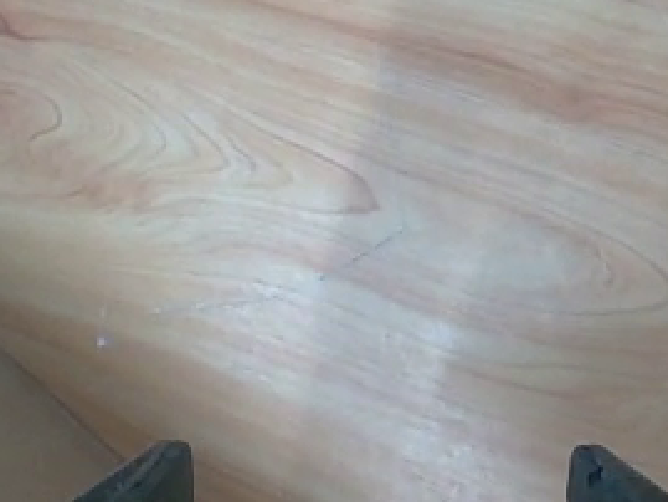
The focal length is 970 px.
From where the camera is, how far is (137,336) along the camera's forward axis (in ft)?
0.76

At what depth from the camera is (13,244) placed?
250 mm

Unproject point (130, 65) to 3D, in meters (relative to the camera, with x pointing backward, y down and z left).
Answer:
(-0.230, -0.042, 0.047)

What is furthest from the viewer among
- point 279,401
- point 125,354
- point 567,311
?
point 125,354

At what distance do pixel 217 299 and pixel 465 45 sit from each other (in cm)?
7.8

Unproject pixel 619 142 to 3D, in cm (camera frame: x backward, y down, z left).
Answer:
(-17.4, -1.9, -5.2)

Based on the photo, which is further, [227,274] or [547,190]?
[227,274]

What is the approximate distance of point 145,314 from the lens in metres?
0.23

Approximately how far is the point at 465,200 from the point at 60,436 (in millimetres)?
114

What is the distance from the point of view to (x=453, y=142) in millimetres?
190

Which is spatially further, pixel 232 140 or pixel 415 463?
pixel 232 140

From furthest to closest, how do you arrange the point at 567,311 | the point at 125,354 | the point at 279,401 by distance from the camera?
the point at 125,354 > the point at 279,401 > the point at 567,311

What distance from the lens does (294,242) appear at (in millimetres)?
209

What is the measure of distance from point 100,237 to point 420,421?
0.09m

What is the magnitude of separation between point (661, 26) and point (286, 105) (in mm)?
78

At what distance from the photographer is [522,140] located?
183mm

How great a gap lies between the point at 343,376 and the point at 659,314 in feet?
0.22

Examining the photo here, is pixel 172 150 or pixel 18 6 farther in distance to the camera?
pixel 18 6

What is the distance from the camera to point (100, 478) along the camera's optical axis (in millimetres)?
225

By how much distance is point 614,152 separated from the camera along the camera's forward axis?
17.5 centimetres

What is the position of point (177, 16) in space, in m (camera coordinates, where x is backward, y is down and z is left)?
(-0.223, -0.052, 0.035)

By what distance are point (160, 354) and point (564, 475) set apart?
99mm

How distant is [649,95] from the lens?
172 millimetres
